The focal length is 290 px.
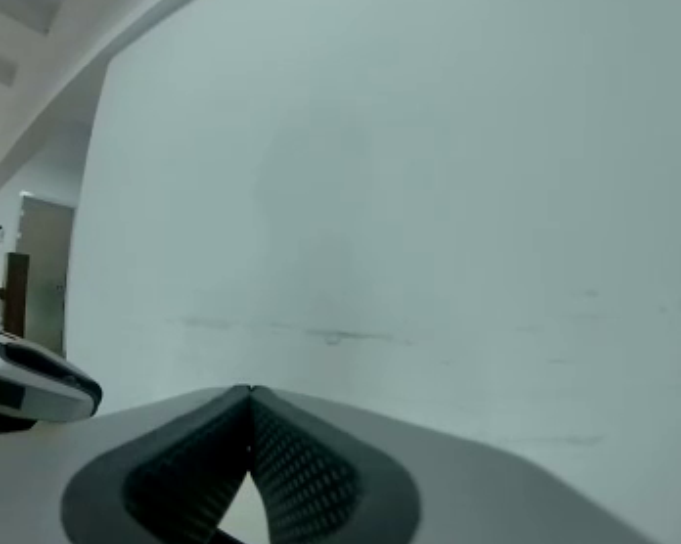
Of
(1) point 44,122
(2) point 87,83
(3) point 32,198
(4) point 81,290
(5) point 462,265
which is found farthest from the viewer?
(3) point 32,198

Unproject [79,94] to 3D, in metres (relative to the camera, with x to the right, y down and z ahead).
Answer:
(-1.287, -0.934, 0.974)

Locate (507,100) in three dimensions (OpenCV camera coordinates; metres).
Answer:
(0.278, -0.257, 0.424)

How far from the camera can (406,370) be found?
442 mm

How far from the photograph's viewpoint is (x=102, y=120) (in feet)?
2.607

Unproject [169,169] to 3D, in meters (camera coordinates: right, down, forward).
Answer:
(-0.421, -0.263, 0.633)

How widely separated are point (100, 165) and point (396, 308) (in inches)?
40.70

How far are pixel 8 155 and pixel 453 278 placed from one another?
2.884 meters

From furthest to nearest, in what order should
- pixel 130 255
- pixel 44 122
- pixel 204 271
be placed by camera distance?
pixel 44 122 > pixel 130 255 > pixel 204 271

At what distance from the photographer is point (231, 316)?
539 millimetres

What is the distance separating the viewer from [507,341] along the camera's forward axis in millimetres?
407

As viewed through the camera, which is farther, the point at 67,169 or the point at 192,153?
the point at 67,169

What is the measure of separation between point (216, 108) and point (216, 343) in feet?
1.786

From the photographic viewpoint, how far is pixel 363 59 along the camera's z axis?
19.66 inches

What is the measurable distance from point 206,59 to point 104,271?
2.273 feet

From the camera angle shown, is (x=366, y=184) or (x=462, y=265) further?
(x=366, y=184)

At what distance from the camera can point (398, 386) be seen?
443mm

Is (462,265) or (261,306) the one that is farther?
(261,306)

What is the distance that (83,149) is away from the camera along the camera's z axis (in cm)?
306.5

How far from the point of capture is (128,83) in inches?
29.95

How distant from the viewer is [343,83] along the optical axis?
0.507m

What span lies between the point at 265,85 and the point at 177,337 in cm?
59.8

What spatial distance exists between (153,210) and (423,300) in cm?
64.9
